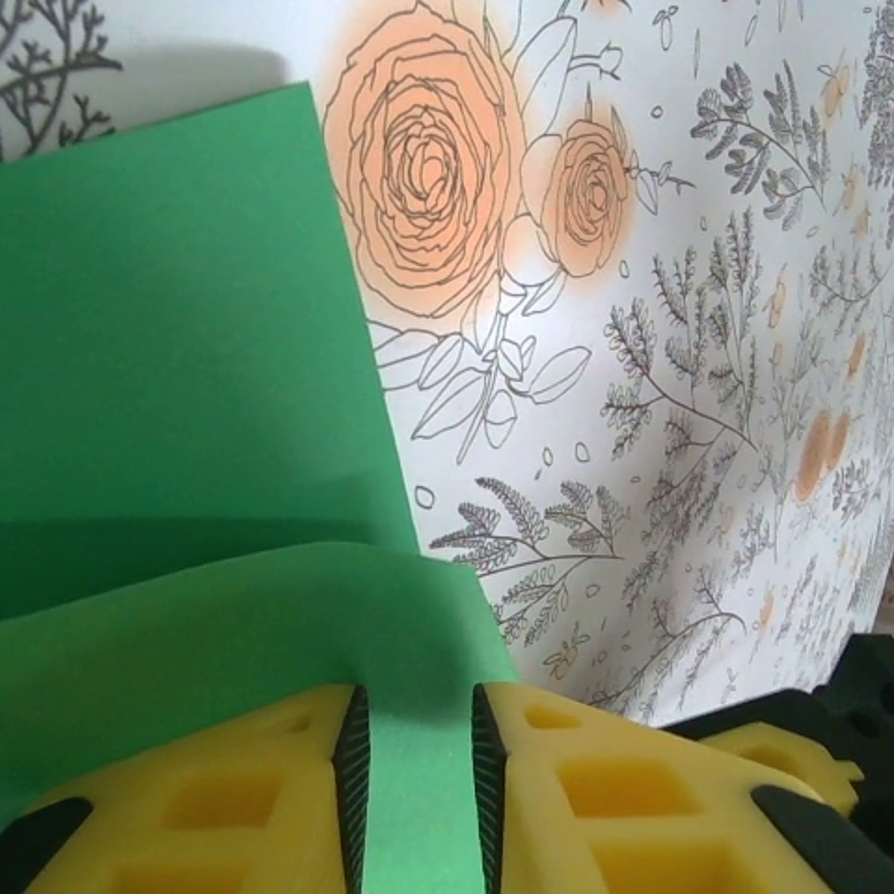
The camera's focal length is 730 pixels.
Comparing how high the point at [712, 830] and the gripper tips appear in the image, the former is lower.
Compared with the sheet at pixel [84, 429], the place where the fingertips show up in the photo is lower.
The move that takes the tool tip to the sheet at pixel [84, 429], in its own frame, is 3cm left, 4cm up and 1cm back.
